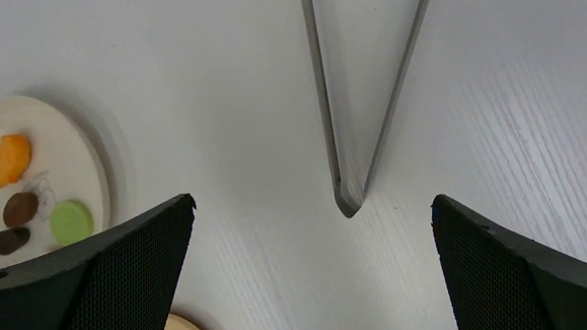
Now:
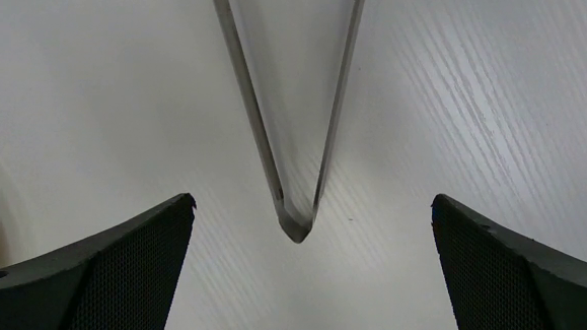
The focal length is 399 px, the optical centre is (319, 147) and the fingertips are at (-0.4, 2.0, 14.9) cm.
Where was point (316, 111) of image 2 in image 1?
[375, 110]
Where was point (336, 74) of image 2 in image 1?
[394, 74]
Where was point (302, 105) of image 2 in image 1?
[363, 105]
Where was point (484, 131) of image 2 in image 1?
[519, 139]
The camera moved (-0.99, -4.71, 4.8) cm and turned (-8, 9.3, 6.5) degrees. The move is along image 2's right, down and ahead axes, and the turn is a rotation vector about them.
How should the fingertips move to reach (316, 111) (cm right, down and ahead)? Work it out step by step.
In image 1: (375, 110)
Lens distortion: small
Without the rotation = (375, 110) rotated by (8, -9.3, -6.5) degrees = (303, 51)
Shift in y = 51 - 111 = -60 px
Pixels from centre = 51 - 147 = -96 px
Depth = (focal length × move down - pixels from centre × move ahead) / shift = (399 × (-4.71) - (-96) × 4.8) / (-60) = (-1879.29 - (-460.8)) / (-60) = -1418.49 / (-60) = 23.6 cm
Right of the camera = (x - centre x) × depth / focal length = (316 - 319) × 23.6 / 399 = -0.2 cm
Down from the camera = (y - centre y) × depth / focal length = (111 - 147) × 23.6 / 399 = -2.1 cm
Offset = (right, down, depth) - fingertips = (-0.2, -2.1, 23.6) - (-0.4, 2.0, 14.9) = (0.2, -4.1, 8.7) cm
Would the fingertips close on that exact spot? no
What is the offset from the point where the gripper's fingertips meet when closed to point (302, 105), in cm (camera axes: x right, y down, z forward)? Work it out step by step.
In image 1: (363, 105)
Lens distortion: small
Without the rotation = (363, 105) rotated by (8, -9.3, -6.5) degrees = (290, 47)
Shift in y = 47 - 105 = -58 px
Pixels from centre = 47 - 147 = -100 px
Depth = (focal length × move down - pixels from centre × move ahead) / shift = (399 × (-4.71) - (-100) × 4.8) / (-58) = (-1879.29 - (-480)) / (-58) = -1399.29 / (-58) = 24.1 cm
Right of the camera = (x - centre x) × depth / focal length = (302 - 319) × 24.1 / 399 = -1.0 cm
Down from the camera = (y - centre y) × depth / focal length = (105 - 147) × 24.1 / 399 = -2.5 cm
Offset = (right, down, depth) - fingertips = (-1.0, -2.5, 24.1) - (-0.4, 2.0, 14.9) = (-0.6, -4.5, 9.2) cm
Would the fingertips close on that exact spot? no
